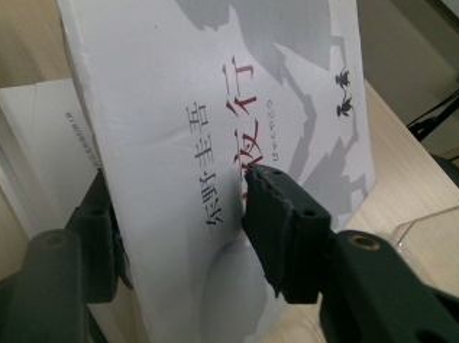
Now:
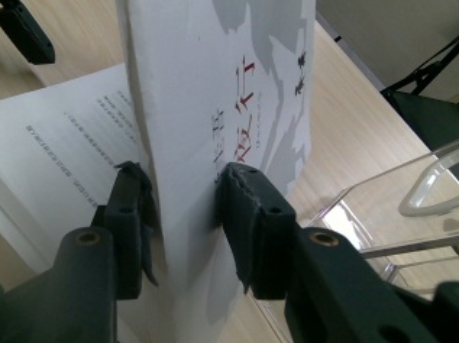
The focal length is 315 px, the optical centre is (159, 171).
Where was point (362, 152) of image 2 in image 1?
[407, 189]
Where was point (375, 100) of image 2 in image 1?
[409, 139]
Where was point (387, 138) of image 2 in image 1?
[426, 177]
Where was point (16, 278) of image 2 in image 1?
hidden
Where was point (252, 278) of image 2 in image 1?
on the gripper
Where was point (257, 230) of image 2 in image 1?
on the gripper
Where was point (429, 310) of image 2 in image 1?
on the gripper
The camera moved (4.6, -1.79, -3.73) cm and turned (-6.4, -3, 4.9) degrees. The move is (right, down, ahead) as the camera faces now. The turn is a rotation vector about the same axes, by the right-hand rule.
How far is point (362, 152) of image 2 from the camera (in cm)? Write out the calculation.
Same point in image 1: (407, 189)
Lens distortion: small
With the camera's turn undone = (407, 189) rotated by (6.4, 3, -4.9) degrees = (435, 131)
Disparity in x = 435 - 362 = 73 px
Pixels from centre = 435 - 159 = 276 px
Depth = (focal length × move right - pixels from centre × move ahead) / disparity = (315 × 4.6 - 276 × (-3.73)) / 73 = (1449 - (-1029.48)) / 73 = 2478.48 / 73 = 34.0 cm
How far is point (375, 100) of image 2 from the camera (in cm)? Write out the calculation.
Same point in image 1: (409, 139)
Lens distortion: small
With the camera's turn undone = (409, 139) rotated by (6.4, 3, -4.9) degrees = (438, 77)
Disparity in x = 438 - 375 = 63 px
Pixels from centre = 438 - 159 = 279 px
Depth = (focal length × move right - pixels from centre × move ahead) / disparity = (315 × 4.6 - 279 × (-3.73)) / 63 = (1449 - (-1040.67)) / 63 = 2489.67 / 63 = 39.5 cm
